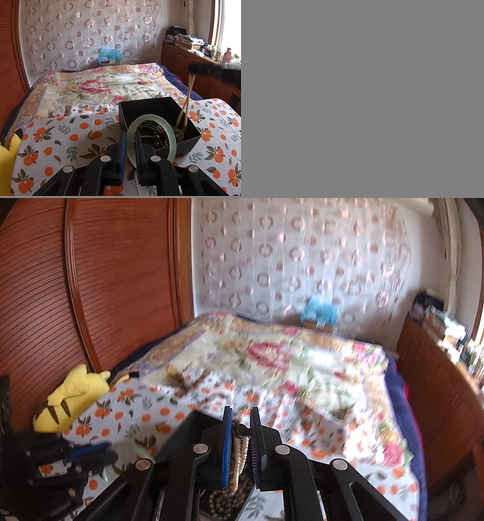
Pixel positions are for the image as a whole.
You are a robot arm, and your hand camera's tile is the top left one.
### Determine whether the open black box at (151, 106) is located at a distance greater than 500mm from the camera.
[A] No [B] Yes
A

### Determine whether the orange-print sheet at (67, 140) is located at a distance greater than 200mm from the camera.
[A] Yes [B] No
A

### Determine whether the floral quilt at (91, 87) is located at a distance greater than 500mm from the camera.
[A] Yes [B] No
A

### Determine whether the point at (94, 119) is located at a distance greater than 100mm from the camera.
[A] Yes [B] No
A

